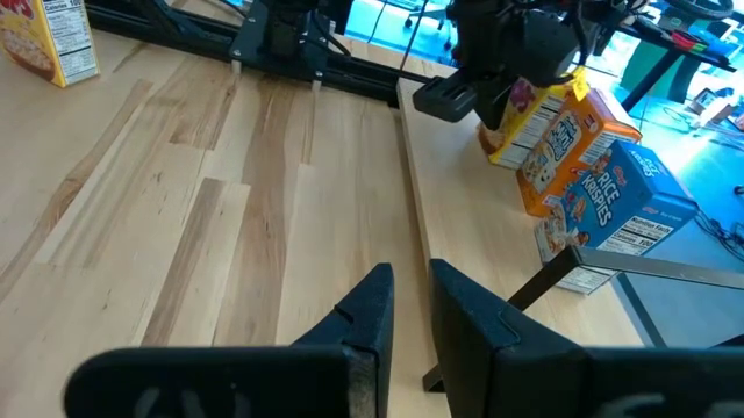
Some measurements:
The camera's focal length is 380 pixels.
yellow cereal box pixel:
x=513, y=116
